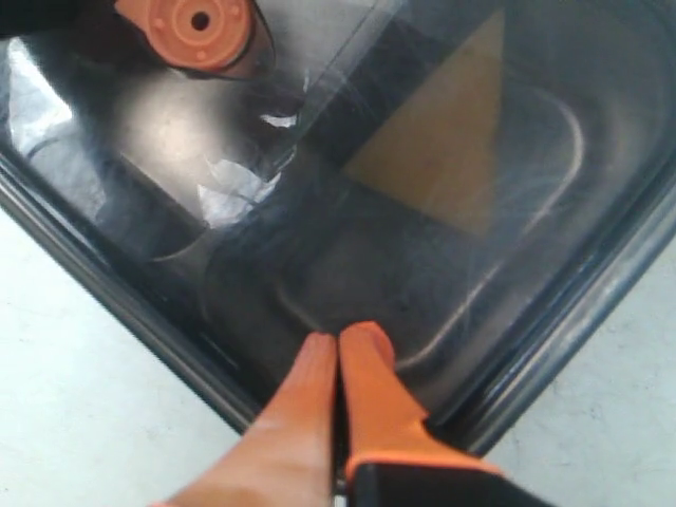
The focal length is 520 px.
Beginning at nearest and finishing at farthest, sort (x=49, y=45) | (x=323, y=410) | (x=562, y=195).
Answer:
(x=323, y=410)
(x=562, y=195)
(x=49, y=45)

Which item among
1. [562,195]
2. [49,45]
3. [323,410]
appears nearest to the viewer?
[323,410]

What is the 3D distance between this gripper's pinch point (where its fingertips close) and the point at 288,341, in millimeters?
65

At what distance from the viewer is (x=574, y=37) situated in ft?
0.584

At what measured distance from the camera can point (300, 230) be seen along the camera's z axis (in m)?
0.188

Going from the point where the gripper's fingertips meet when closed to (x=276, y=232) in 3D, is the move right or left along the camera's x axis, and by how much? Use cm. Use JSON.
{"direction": "left", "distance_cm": 2.3}

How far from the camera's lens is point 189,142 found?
19.4cm

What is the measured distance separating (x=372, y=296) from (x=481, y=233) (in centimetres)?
4.3

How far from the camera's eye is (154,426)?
200 millimetres

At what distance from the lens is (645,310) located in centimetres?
17.1

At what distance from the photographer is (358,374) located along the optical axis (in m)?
0.094

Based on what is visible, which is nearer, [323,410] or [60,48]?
[323,410]

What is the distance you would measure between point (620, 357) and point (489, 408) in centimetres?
7.7

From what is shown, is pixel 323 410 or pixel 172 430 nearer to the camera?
pixel 323 410

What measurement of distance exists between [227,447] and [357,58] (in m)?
0.150

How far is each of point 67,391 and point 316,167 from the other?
0.133m

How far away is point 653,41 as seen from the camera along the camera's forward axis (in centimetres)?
17.5

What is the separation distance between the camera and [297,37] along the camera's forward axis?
7.54 inches

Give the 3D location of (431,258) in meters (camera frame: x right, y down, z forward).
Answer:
(0.033, 0.009, 0.181)

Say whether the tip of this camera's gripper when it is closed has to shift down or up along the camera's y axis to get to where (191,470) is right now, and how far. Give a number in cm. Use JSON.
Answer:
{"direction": "down", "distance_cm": 5.5}

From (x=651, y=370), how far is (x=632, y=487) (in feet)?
0.125

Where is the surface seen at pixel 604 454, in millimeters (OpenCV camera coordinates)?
(87, 72, 171)

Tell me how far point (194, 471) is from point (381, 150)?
0.137m

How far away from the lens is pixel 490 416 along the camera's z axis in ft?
0.393

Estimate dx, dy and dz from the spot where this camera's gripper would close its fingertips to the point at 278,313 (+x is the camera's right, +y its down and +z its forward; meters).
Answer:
(-0.022, -0.005, 0.064)

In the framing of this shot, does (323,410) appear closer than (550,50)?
Yes

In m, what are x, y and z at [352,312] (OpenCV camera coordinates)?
(0.006, 0.028, 0.183)
